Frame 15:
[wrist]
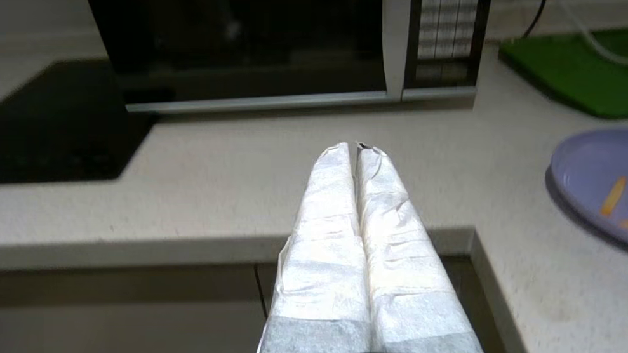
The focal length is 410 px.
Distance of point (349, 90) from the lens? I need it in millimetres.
approx. 558 millimeters
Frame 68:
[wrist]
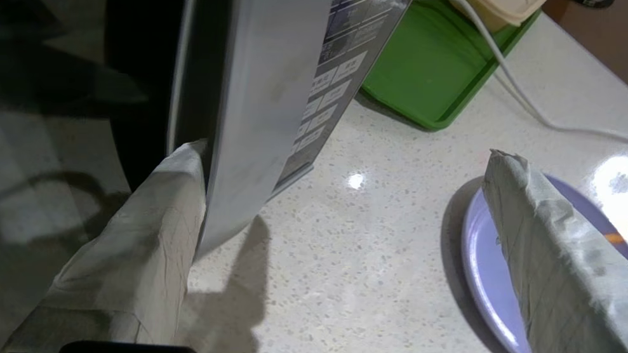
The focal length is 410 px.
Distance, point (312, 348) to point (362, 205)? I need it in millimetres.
approx. 125 millimeters
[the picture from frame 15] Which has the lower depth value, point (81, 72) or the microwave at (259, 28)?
the microwave at (259, 28)
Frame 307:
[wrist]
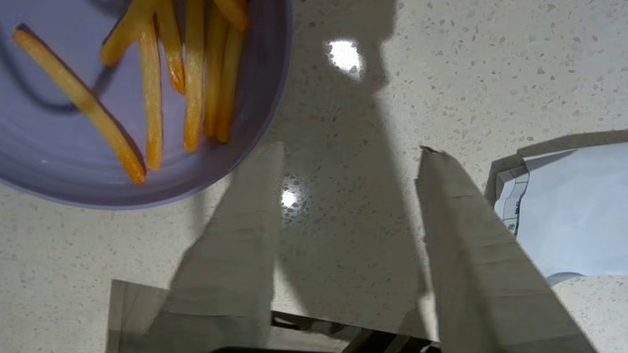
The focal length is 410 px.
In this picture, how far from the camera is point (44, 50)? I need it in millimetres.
approx. 206 millimeters
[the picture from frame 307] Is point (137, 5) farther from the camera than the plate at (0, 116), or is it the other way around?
the plate at (0, 116)
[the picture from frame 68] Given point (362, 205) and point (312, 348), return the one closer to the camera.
point (312, 348)
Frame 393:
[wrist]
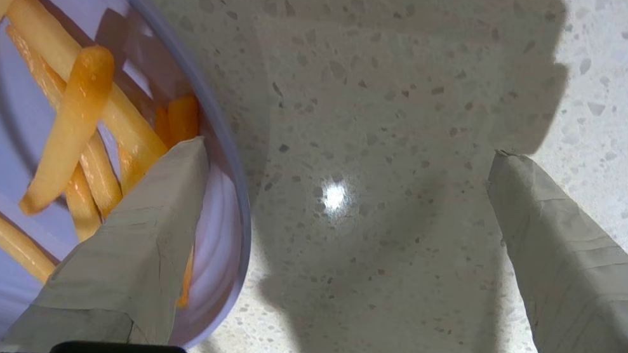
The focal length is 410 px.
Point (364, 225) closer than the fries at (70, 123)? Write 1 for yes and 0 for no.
0
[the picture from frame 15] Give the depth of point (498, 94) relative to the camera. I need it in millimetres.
approx. 602 millimeters
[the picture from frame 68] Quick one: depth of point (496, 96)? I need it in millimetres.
approx. 474 millimeters
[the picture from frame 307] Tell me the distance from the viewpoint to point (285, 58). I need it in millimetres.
approx. 194 millimeters
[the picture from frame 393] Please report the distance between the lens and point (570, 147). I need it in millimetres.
approx. 134 millimeters
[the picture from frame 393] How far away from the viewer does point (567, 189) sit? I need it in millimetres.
approx. 142 millimeters
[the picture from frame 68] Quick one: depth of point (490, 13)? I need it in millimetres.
approx. 488 millimeters
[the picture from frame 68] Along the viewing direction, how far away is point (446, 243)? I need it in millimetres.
approx. 355 millimeters
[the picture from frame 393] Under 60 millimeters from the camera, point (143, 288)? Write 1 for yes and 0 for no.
0
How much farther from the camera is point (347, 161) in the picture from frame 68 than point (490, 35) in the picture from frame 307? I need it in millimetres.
151 millimeters
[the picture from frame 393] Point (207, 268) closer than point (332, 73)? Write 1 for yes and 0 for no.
0
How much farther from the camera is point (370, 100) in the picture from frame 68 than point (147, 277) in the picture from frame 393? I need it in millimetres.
334 millimeters
